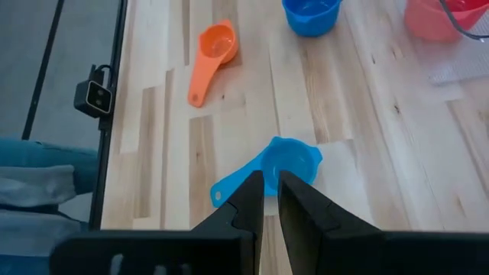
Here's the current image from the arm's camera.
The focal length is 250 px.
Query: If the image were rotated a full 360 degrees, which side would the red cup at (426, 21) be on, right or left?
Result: Right
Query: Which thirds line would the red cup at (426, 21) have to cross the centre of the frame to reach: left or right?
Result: Left
